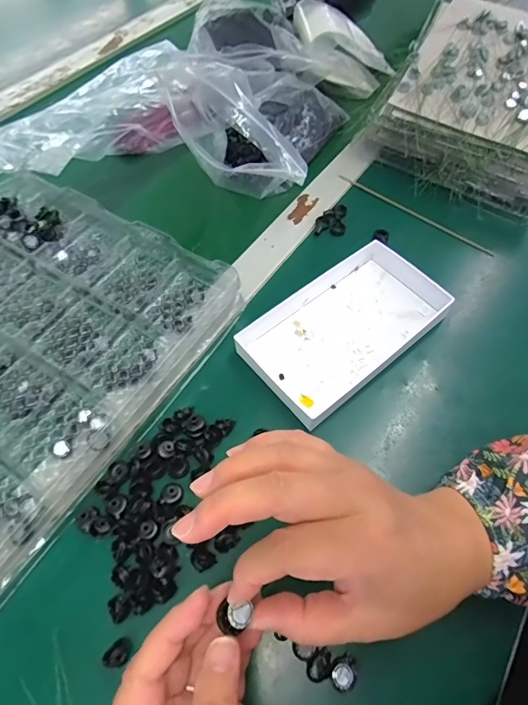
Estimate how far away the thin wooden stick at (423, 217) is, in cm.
46.6
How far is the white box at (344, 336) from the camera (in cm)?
38.0
